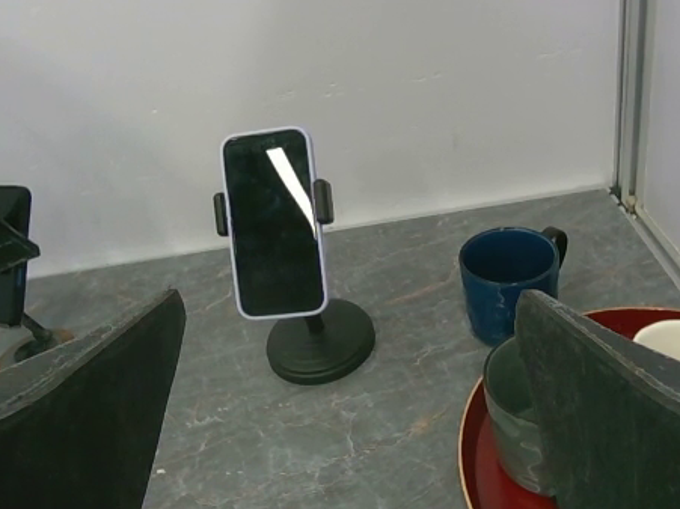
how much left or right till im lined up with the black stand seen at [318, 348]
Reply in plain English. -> For the black stand seen at [318, 348]: 0.032 meters to the left.
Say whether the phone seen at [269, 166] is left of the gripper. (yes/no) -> Yes
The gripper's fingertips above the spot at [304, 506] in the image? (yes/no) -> Yes.
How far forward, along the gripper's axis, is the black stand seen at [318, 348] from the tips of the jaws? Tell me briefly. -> 0.202 meters forward.
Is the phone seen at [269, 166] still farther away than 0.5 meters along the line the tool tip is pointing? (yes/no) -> No
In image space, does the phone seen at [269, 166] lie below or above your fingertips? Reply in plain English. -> The phone seen at [269, 166] appears above the fingertips in the 2D image.
